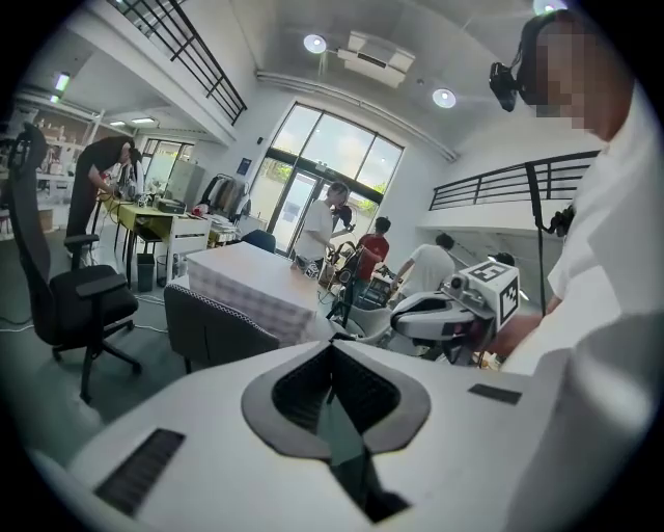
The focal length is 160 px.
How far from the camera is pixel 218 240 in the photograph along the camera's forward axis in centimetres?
274.2

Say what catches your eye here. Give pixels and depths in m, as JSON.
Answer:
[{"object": "table", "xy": [249, 281], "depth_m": 0.696}]

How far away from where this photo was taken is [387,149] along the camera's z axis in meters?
3.835

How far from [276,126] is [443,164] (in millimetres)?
5038

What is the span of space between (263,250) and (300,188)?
3436 millimetres

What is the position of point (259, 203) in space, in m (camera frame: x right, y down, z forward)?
(-1.988, -1.737, 3.991)

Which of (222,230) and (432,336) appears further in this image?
(222,230)

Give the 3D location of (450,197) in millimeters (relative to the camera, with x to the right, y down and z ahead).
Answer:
(3055, -1729, 3270)

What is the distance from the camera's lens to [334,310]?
52.27 inches

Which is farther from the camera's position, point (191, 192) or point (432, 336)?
point (191, 192)

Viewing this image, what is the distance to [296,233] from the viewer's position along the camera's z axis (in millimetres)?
4207

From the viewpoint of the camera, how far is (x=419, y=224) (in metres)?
3.985

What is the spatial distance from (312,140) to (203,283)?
15.660 feet

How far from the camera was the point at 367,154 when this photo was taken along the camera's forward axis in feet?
12.637

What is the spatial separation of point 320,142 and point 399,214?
3.021 metres

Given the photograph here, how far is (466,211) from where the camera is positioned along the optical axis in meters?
2.586

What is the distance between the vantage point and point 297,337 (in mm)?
732

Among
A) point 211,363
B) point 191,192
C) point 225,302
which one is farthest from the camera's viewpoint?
point 191,192
